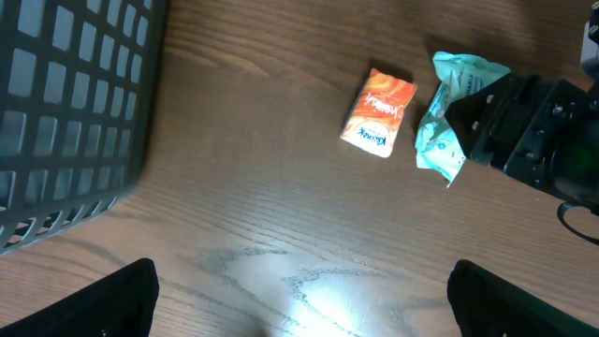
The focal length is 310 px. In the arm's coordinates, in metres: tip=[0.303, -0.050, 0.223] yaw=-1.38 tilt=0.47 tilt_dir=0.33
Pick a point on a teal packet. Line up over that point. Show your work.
Teal packet: pixel (466, 73)
Going straight down, the gripper lands at: (316, 202)
Gap right in the image ≈ 0.135 m
Gap up in the image ≈ 0.122 m
Image right, in the arm's axes = (cos(yaw), sin(yaw)) = (cos(-1.38), sin(-1.38)) = (0.190, -0.982)
Image up, in the arm's axes = (-sin(yaw), cos(yaw)) = (0.982, 0.190)
Move = gap right × image right + gap up × image up = 0.135 × (0.190, -0.982) + 0.122 × (0.982, 0.190) = (0.145, -0.109) m
Goal = tip + move = (0.303, -0.050) + (0.145, -0.109) = (0.448, -0.159) m
Distance to move = √(0.145² + (-0.109)²) = 0.181 m
Lined up already (within 0.02 m)? 0.181 ≥ 0.02, so no
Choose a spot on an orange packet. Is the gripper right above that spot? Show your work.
Orange packet: pixel (372, 123)
Going straight down, the gripper lands at: (316, 202)
Gap right in the image ≈ 0.053 m
Gap up in the image ≈ 0.079 m
Image right, in the arm's axes = (cos(yaw), sin(yaw)) = (cos(-1.38), sin(-1.38)) = (0.190, -0.982)
Image up, in the arm's axes = (-sin(yaw), cos(yaw)) = (0.982, 0.190)
Move = gap right × image right + gap up × image up = 0.053 × (0.190, -0.982) + 0.079 × (0.982, 0.190) = (0.088, -0.037) m
Goal = tip + move = (0.303, -0.050) + (0.088, -0.037) = (0.391, -0.087) m
Distance to move = √(0.088² + (-0.037)²) = 0.095 m
Lined up (within 0.02 m)? 0.095 ≥ 0.02, so no
